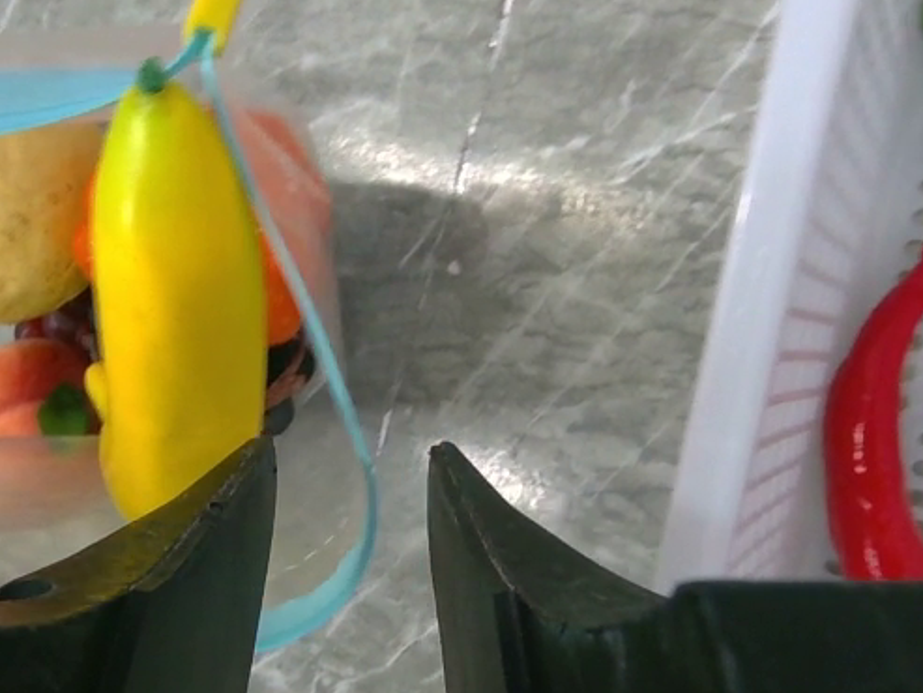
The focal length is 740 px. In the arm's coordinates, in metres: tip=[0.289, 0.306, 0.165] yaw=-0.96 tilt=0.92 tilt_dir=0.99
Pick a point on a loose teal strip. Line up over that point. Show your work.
Loose teal strip: pixel (332, 390)
Spot straight below the gripper: (538, 399)
Offset right in the picture ~ -0.080 m
Offset up in the picture ~ 0.002 m
Picture right, in the arm's axes = (cos(yaw), sin(yaw)) = (cos(-0.96), sin(-0.96)) = (0.574, -0.819)
Picture up, in the arm's axes = (-sin(yaw), cos(yaw)) = (0.819, 0.574)
Move = offset right * picture right + offset up * picture up = -0.080 * (0.574, -0.819) + 0.002 * (0.819, 0.574) = (-0.044, 0.067) m
New position = tip + move = (0.289, 0.306) + (-0.044, 0.067) = (0.245, 0.373) m
Length of the move = sqrt((-0.044)**2 + 0.067**2) = 0.080 m
Lined up already (within 0.02 m)? 0.080 >= 0.02, so no
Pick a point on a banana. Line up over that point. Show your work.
Banana: pixel (163, 296)
Spot straight below the gripper: (538, 399)
Offset right in the picture ~ -0.029 m
Offset up in the picture ~ 0.032 m
Picture right, in the arm's axes = (cos(yaw), sin(yaw)) = (cos(-0.96), sin(-0.96)) = (0.574, -0.819)
Picture up, in the arm's axes = (-sin(yaw), cos(yaw)) = (0.819, 0.574)
Move = offset right * picture right + offset up * picture up = -0.029 * (0.574, -0.819) + 0.032 * (0.819, 0.574) = (0.010, 0.042) m
New position = tip + move = (0.289, 0.306) + (0.010, 0.042) = (0.299, 0.348) m
Length of the move = sqrt(0.010**2 + 0.042**2) = 0.043 m
Lined up already (within 0.02 m)? 0.043 >= 0.02, so no
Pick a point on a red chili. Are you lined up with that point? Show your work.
Red chili: pixel (884, 409)
Spot straight below the gripper: (538, 399)
Offset right in the picture ~ 0.109 m
Offset up in the picture ~ 0.003 m
Picture right, in the arm's axes = (cos(yaw), sin(yaw)) = (cos(-0.96), sin(-0.96)) = (0.574, -0.819)
Picture up, in the arm's axes = (-sin(yaw), cos(yaw)) = (0.819, 0.574)
Move = offset right * picture right + offset up * picture up = 0.109 * (0.574, -0.819) + 0.003 * (0.819, 0.574) = (0.065, -0.088) m
New position = tip + move = (0.289, 0.306) + (0.065, -0.088) = (0.354, 0.218) m
Length of the move = sqrt(0.065**2 + (-0.088)**2) = 0.109 m
Lined up (within 0.02 m)? 0.109 >= 0.02, so no
